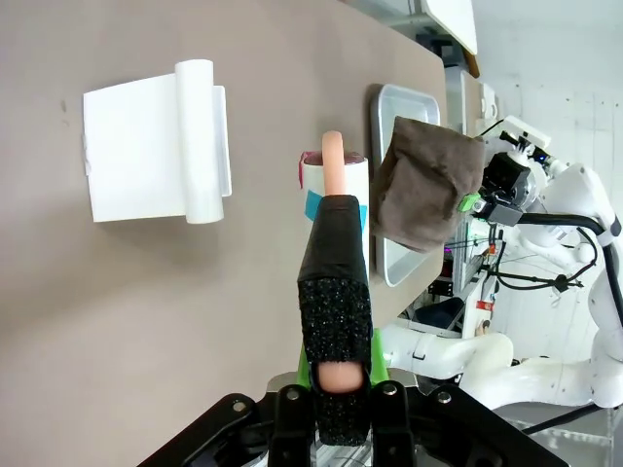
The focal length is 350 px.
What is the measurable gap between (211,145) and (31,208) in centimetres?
14.6

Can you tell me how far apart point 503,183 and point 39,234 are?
531 mm

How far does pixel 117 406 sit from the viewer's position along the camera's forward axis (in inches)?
10.59

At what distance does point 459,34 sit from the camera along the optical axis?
927mm

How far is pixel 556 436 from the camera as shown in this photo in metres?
2.59

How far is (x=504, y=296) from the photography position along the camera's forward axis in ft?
11.12

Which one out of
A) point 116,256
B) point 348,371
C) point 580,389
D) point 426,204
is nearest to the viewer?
point 348,371

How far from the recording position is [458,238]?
182.7cm

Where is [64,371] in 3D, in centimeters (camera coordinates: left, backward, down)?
(21.0, -22.6, 9.8)

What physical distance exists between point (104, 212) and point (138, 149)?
0.06m

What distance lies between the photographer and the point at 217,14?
0.29 m

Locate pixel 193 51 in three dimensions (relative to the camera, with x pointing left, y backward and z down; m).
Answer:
(0.117, -0.277, -0.188)

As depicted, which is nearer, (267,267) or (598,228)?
(267,267)

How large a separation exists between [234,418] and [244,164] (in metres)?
0.30

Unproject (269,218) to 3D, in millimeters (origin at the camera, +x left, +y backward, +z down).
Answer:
(57, -396, -39)

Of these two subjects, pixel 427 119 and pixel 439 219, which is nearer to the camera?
pixel 439 219

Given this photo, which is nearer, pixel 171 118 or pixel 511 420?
pixel 171 118

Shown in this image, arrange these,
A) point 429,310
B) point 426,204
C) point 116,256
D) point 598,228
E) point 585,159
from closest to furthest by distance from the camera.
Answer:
point 116,256 < point 426,204 < point 598,228 < point 429,310 < point 585,159

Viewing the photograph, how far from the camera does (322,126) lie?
0.45 meters

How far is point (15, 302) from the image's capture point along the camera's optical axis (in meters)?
0.19

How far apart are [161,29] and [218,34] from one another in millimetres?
66

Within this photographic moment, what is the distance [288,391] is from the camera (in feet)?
0.34

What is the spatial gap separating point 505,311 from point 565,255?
2097 mm
